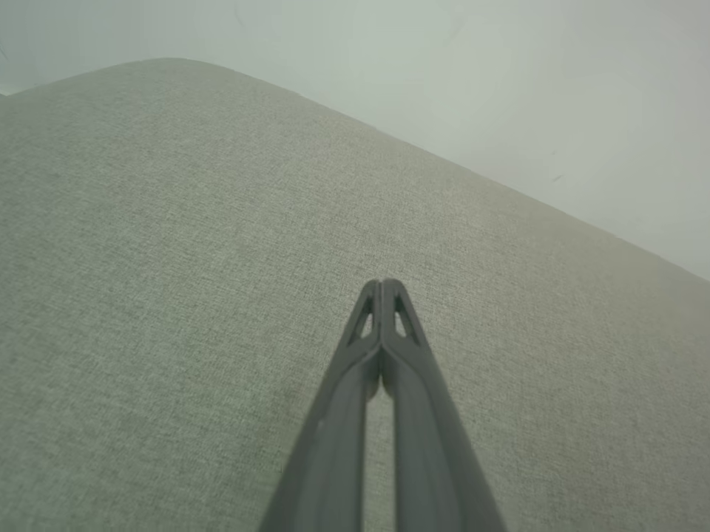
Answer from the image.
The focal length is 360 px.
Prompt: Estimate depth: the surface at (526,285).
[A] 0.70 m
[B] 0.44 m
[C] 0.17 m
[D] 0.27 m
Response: D

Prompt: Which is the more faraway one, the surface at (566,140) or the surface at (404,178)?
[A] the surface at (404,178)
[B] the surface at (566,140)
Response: B

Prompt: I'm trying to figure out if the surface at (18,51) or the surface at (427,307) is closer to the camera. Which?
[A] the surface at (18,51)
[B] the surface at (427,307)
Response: B

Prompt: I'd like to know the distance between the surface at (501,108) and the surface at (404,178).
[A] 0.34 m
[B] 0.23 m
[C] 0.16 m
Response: A

